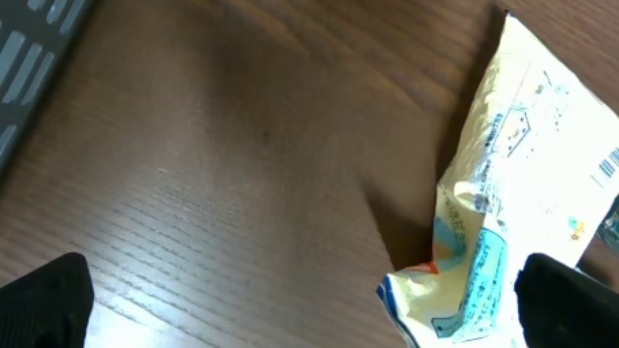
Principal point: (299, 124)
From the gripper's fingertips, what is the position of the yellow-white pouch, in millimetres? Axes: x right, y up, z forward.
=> (141, 18, 152)
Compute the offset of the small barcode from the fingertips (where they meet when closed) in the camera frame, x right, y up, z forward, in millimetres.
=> (187, 9, 168)
